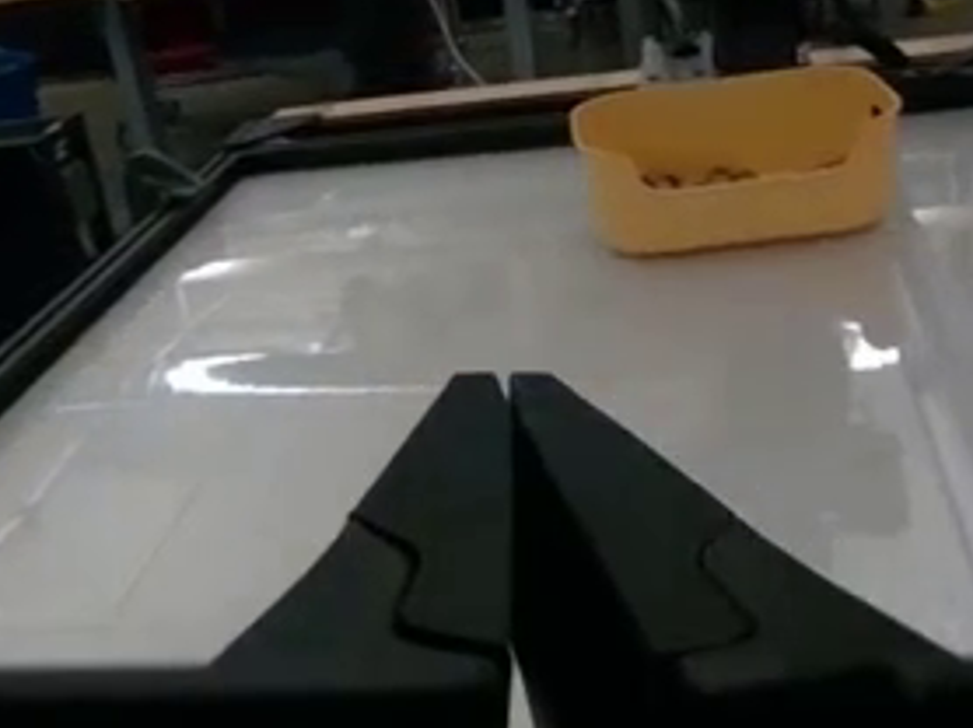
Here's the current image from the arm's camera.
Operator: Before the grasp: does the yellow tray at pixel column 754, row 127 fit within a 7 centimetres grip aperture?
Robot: No
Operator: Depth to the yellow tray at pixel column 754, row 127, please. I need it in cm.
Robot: About 60.8 centimetres
